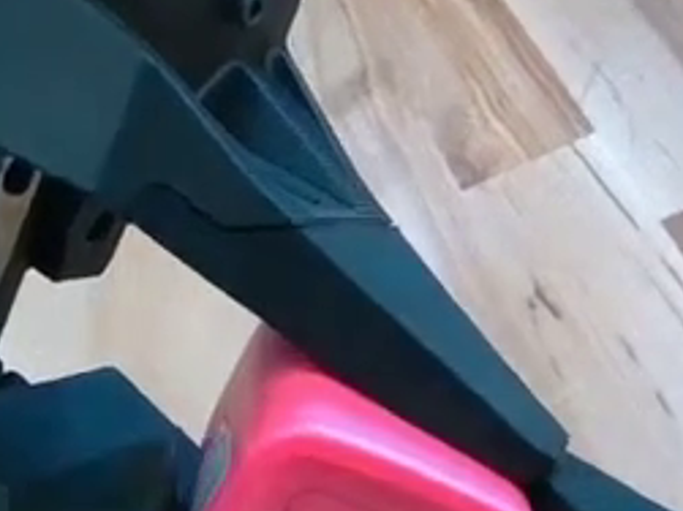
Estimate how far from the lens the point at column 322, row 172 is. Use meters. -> 0.115 m, roughly.
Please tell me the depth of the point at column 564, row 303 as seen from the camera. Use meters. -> Somewhere near 0.246 m.
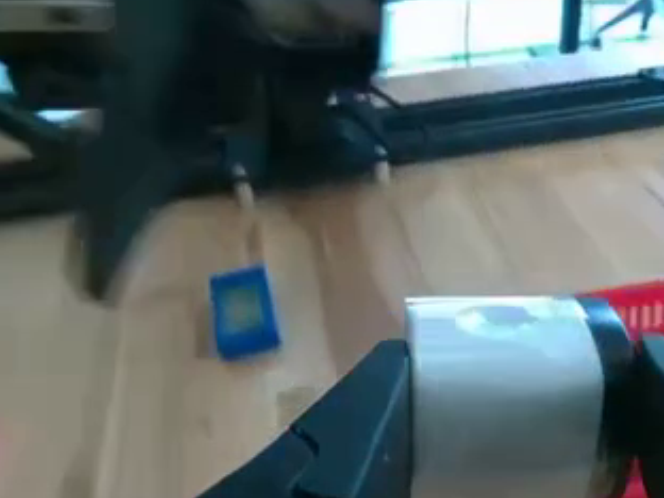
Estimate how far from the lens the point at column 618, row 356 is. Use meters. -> 0.095 m, roughly.
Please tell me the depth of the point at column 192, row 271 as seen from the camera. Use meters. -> Somewhere near 0.492 m.
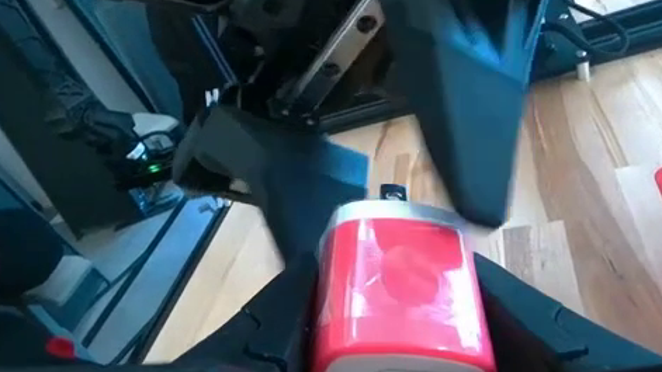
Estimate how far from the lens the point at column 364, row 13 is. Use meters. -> 0.133 m, roughly.
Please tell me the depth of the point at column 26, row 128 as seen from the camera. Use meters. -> Somewhere near 2.530 m.
